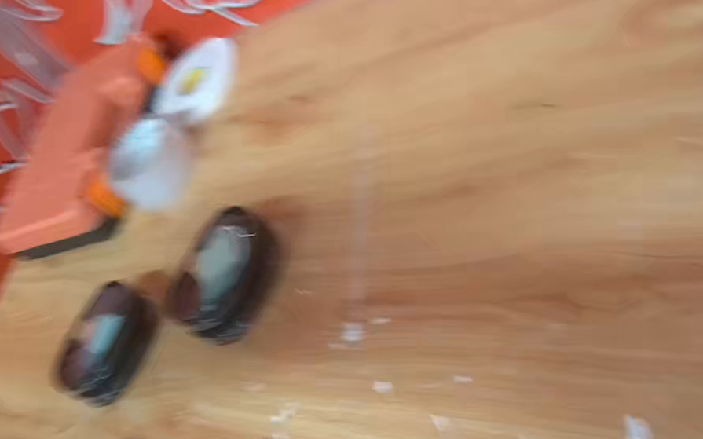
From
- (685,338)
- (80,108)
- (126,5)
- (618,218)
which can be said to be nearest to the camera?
(685,338)

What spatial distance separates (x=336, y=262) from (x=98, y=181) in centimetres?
32.8

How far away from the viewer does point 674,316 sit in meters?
0.27

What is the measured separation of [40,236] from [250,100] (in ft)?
0.95

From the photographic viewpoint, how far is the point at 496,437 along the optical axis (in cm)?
28.0

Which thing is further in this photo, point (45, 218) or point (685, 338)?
point (45, 218)

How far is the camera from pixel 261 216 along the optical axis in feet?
1.54

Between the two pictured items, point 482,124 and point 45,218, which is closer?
point 482,124

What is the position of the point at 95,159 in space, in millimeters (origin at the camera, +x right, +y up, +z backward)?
(-294, 63, -583)

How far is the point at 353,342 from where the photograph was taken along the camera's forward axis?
1.168 ft

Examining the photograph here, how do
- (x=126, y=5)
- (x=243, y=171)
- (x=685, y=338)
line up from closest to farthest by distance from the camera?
(x=685, y=338) < (x=243, y=171) < (x=126, y=5)

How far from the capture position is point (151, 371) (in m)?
0.44

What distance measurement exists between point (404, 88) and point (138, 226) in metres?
0.32

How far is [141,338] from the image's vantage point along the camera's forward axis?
44.9cm

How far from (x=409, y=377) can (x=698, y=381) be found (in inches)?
5.63

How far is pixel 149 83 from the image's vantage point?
672mm

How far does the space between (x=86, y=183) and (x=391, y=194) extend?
0.36 m

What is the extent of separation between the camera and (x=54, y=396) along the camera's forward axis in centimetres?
49.1

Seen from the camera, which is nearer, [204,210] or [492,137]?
[492,137]

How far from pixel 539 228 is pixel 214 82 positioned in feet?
1.41

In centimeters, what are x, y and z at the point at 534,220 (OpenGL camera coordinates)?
(11.0, -0.2, -33.9)

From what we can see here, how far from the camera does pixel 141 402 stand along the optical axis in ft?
1.40

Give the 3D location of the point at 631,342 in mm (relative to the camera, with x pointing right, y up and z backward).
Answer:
(139, -59, -276)
